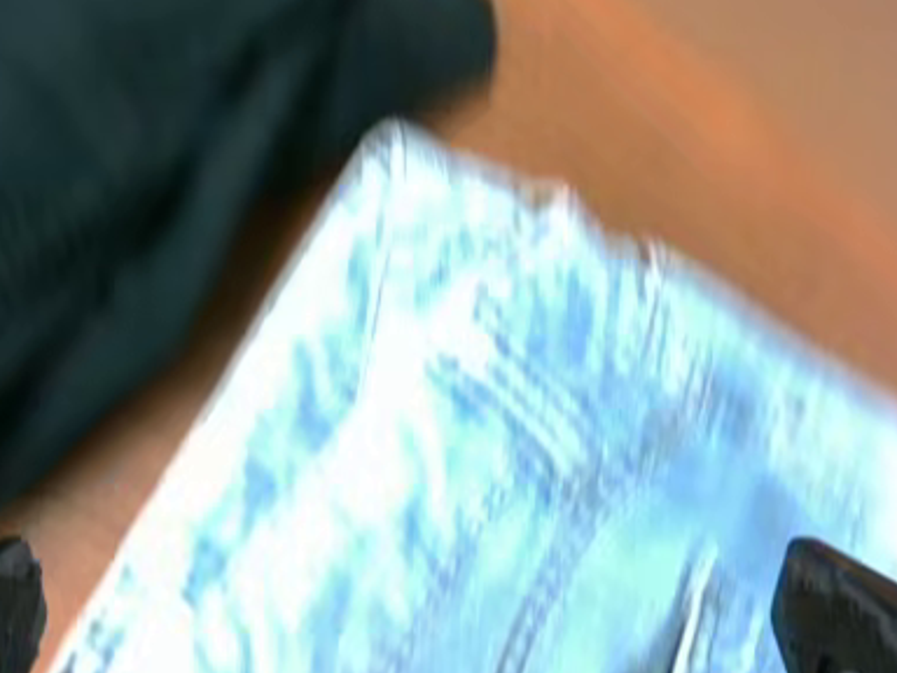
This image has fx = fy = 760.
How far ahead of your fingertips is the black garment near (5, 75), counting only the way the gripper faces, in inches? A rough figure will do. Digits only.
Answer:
3
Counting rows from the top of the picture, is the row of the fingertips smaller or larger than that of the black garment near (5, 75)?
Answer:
larger
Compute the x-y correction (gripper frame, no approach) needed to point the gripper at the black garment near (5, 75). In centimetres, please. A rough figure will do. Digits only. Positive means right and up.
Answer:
[-8, 5]
